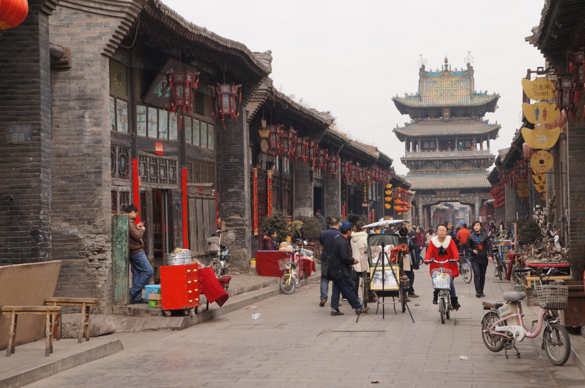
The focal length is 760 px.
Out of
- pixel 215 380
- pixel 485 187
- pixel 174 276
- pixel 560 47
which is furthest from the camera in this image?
pixel 485 187

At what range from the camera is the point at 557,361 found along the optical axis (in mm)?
7566

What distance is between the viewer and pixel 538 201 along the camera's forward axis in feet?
88.9

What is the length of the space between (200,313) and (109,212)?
2.12m

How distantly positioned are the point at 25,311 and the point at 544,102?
10662mm

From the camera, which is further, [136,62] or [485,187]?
[485,187]

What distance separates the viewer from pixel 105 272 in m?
11.6

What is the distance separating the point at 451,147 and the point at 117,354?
56.9m

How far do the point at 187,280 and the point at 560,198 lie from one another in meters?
10.7

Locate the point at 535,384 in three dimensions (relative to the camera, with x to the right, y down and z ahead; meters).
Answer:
(2.16, 1.70, 6.78)

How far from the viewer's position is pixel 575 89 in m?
12.1

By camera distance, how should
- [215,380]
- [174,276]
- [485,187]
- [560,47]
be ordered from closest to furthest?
[215,380] < [174,276] < [560,47] < [485,187]

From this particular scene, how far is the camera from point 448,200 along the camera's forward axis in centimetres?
6247

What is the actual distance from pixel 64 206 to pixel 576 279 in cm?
753

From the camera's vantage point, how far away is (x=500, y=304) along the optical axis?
28.0ft

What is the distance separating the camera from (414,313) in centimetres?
1248

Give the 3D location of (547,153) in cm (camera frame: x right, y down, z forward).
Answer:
(567, -90, 1688)

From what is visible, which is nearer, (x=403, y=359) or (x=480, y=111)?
(x=403, y=359)

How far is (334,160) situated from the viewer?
28.5 m

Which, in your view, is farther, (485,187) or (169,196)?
(485,187)

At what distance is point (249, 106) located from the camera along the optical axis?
63.3 feet

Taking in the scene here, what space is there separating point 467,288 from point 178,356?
34.9 ft

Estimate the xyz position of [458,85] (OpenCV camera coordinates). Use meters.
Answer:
(14.06, -9.20, 64.38)
